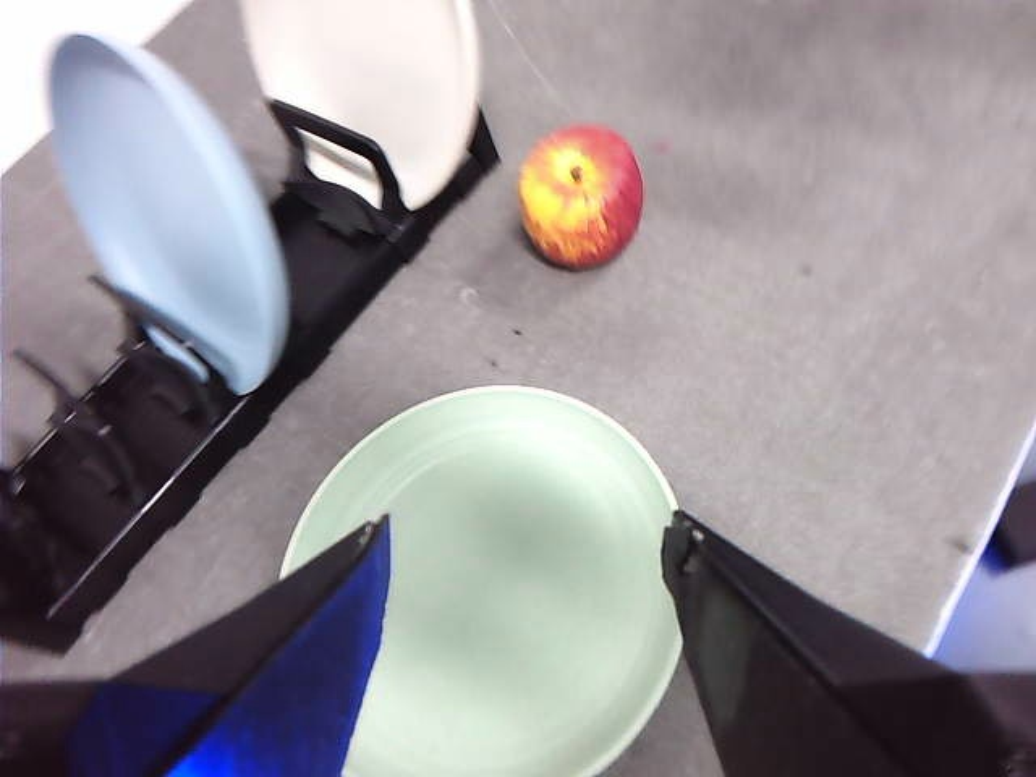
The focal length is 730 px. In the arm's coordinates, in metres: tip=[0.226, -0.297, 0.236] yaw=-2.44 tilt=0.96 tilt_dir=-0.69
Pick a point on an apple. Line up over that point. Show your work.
Apple: pixel (580, 185)
Spot straight below the gripper: (665, 731)
Gap right in the picture ~ -0.010 m
Gap up in the picture ~ 0.256 m
Picture right, in the arm's axes = (cos(yaw), sin(yaw)) = (cos(-2.44), sin(-2.44)) = (-0.764, -0.645)
Picture up, in the arm's axes = (-sin(yaw), cos(yaw)) = (0.645, -0.764)
Move = gap right * picture right + gap up * picture up = -0.010 * (-0.764, -0.645) + 0.256 * (0.645, -0.764) = (0.173, -0.189) m
Target = tip + move = (0.226, -0.297) + (0.173, -0.189) = (0.399, -0.486) m
Length of the move = sqrt(0.173**2 + (-0.189)**2) = 0.256 m
Lined up to begin with (within 0.02 m)? 0.256 >= 0.02, so no
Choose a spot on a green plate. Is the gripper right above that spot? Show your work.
Green plate: pixel (526, 662)
Spot straight below the gripper: (665, 731)
Gap right in the picture ~ -0.059 m
Gap up in the picture ~ 0.030 m
Picture right, in the arm's axes = (cos(yaw), sin(yaw)) = (cos(-2.44), sin(-2.44)) = (-0.764, -0.645)
Picture up, in the arm's axes = (-sin(yaw), cos(yaw)) = (0.645, -0.764)
Move = gap right * picture right + gap up * picture up = -0.059 * (-0.764, -0.645) + 0.030 * (0.645, -0.764) = (0.064, 0.015) m
Target = tip + move = (0.226, -0.297) + (0.064, 0.015) = (0.290, -0.282) m
Length of the move = sqrt(0.064**2 + 0.015**2) = 0.066 m
Lined up (within 0.02 m)? 0.066 >= 0.02, so no
